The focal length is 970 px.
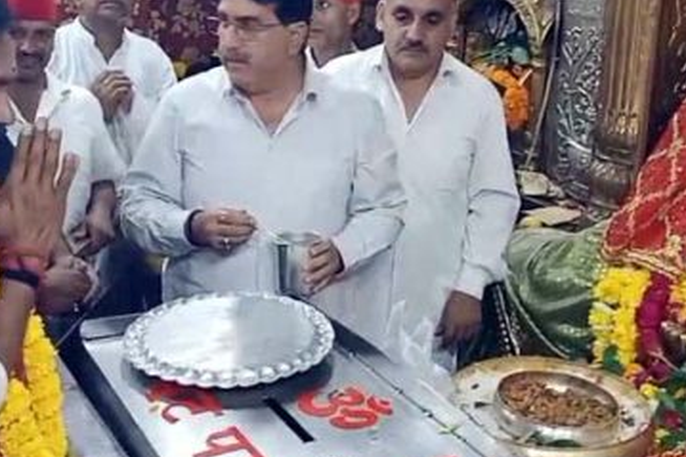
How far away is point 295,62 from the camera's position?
5.67 feet

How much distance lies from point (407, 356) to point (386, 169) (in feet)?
1.25

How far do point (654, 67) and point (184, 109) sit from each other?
3.18 ft

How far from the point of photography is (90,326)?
1641 mm

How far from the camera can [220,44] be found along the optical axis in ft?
5.55

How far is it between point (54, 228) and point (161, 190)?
411 mm

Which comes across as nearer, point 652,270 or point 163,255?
point 163,255

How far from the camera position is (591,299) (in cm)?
218

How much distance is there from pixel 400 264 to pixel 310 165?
0.94ft

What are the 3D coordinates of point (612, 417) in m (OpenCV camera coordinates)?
(0.44, 0.31, 1.59)

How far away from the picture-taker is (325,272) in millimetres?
1744

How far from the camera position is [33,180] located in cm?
134

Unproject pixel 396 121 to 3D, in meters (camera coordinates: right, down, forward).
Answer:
(0.10, -0.21, 1.84)

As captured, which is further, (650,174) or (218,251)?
(650,174)

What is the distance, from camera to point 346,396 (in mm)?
1456

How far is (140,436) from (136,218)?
481 millimetres

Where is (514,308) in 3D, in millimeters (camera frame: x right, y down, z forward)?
(377, 175, 2129)

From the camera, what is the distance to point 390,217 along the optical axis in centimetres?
184

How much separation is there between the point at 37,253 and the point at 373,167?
0.71m

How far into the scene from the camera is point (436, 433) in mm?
1388
